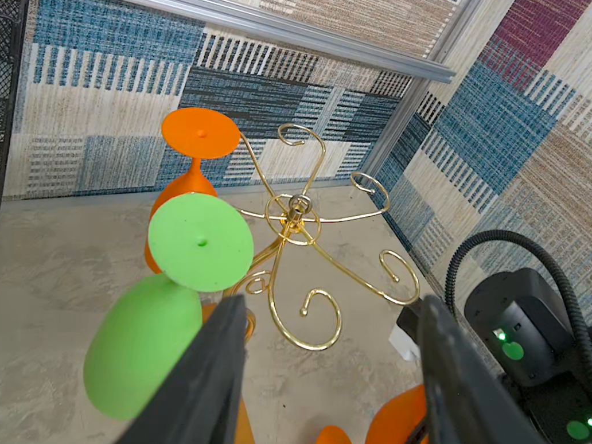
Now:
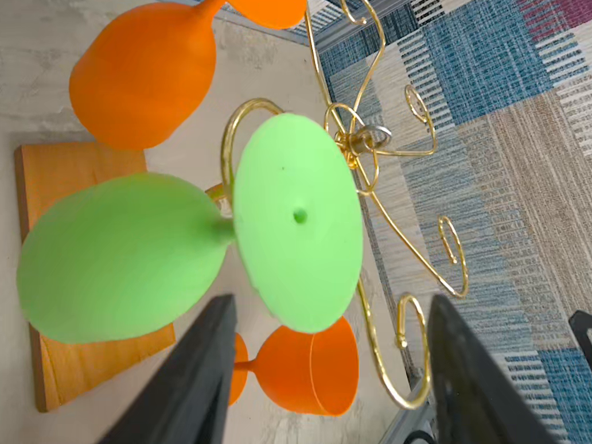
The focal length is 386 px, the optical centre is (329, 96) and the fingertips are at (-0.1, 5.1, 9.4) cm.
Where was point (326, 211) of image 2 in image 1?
[221, 235]
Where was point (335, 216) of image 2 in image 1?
[228, 237]
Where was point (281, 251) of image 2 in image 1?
[193, 263]
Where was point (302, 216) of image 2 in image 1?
[204, 243]
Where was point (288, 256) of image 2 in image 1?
[203, 262]
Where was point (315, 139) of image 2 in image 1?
[207, 201]
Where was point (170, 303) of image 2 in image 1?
[171, 344]
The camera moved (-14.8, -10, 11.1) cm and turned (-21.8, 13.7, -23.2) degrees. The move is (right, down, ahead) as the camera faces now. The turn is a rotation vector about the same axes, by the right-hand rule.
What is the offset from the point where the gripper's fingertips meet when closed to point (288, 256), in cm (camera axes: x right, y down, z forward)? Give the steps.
In image 1: (203, 262)
Lens distortion: small
Corrected for the turn = (203, 262) rotated by (21.8, -13.7, 23.2) degrees = (72, 35)
Disparity in y = 35 − 256 = -221 px
Pixels from centre = 35 − 96 = -61 px
Depth = (focal length × move down − pixels from centre × move ahead) ÷ disparity = (386 × (-10) − (-61) × 11.1) ÷ (-221) = (-3860 − (-677.1)) ÷ (-221) = -3182.9 ÷ (-221) = 14.4 cm
Right of the camera ≈ -1.5 cm
Down from the camera ≈ 5.6 cm
Offset = (right, down, depth) − fingertips = (-1.5, 5.6, 14.4) − (-0.1, 5.1, 9.4) = (-1.4, 0.5, 5.0) cm
Is that point where the fingertips would close? no
